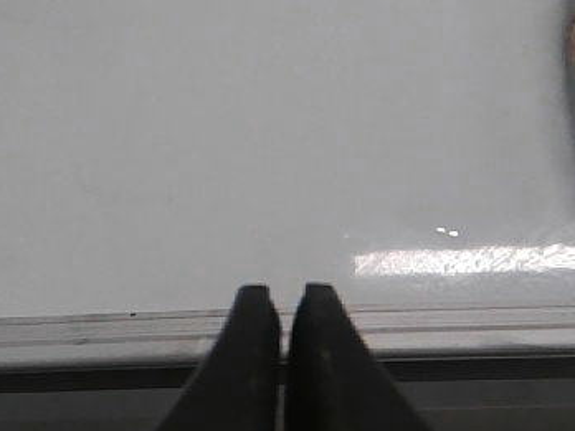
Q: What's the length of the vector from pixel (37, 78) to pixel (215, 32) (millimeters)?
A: approximately 79 millimeters
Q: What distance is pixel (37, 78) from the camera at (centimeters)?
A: approximately 34.7 centimeters
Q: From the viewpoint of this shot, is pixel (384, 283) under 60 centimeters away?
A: yes
